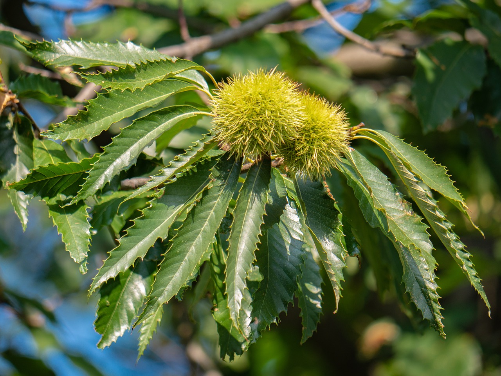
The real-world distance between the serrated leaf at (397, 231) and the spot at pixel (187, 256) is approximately 127 mm.
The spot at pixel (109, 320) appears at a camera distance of 422 mm.
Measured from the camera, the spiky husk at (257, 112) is 393 mm away.
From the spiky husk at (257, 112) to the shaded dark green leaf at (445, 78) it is 293 mm.
